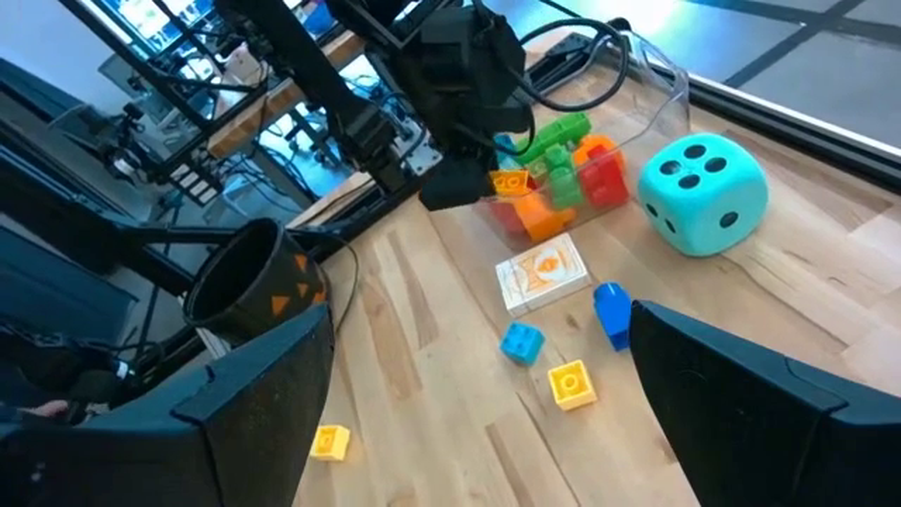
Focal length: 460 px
To carry the blue block seen at [524, 338] over to the light-blue block seen at [701, 180], should the arm head toward the right side of the frame?
Yes
Which side of centre would the light-blue block seen at [701, 180] appear on in a copy of this photo wrongly mirrored left-to-right twice, left or right?
Right
Would the light-blue block seen at [701, 180] slide through a gap that the blue block seen at [524, 338] only barely fits through?
No
Suppose the image is rotated 180 degrees. Which of the light-blue block seen at [701, 180] or the small yellow block seen at [570, 380] would end up nearer the top edge?
The small yellow block
If this picture were rotated 90 degrees clockwise, which of the blue block seen at [524, 338] or the light-blue block seen at [701, 180] would be further left?
The blue block
